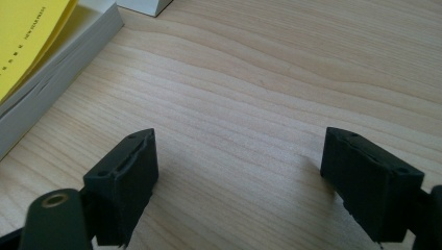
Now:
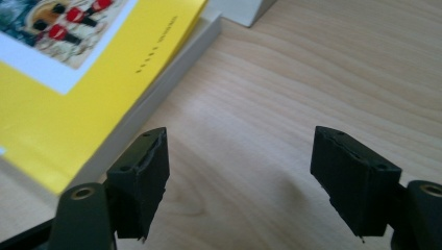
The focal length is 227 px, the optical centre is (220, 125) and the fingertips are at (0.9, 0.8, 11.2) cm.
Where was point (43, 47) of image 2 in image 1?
out of view
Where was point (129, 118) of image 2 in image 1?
out of view
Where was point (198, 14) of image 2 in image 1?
[74, 1]
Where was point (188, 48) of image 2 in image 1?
[71, 43]
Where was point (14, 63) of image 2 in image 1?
out of view
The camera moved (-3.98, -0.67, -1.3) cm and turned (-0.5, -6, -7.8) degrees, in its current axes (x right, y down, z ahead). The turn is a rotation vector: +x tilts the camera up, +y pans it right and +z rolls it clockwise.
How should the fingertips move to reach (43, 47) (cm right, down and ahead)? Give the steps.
Same point in image 1: out of view, so can't triangulate
Estimated depth ≈ 13.7 cm
Right of the camera = (x − centre x) × depth ÷ focal length = (43 − 220) × 13.7 ÷ 227 = -10.7 cm
Down from the camera = (y − centre y) × depth ÷ focal length = (47 − 125) × 13.7 ÷ 227 = -4.7 cm
Offset = (right, down, depth) − fingertips = (-10.7, -4.7, 13.7) − (0.9, 0.8, 11.2) = (-11.6, -5.5, 2.5) cm
Would the fingertips close on that exact spot? no
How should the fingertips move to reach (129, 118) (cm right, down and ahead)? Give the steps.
Same point in image 1: out of view, so can't triangulate
Estimated depth ≈ 11.8 cm
Right of the camera = (x − centre x) × depth ÷ focal length = (129 − 220) × 11.8 ÷ 227 = -4.7 cm
Down from the camera = (y − centre y) × depth ÷ focal length = (118 − 125) × 11.8 ÷ 227 = -0.4 cm
Offset = (right, down, depth) − fingertips = (-4.7, -0.4, 11.8) − (0.9, 0.8, 11.2) = (-5.6, -1.2, 0.6) cm
Would the fingertips close on that exact spot? no
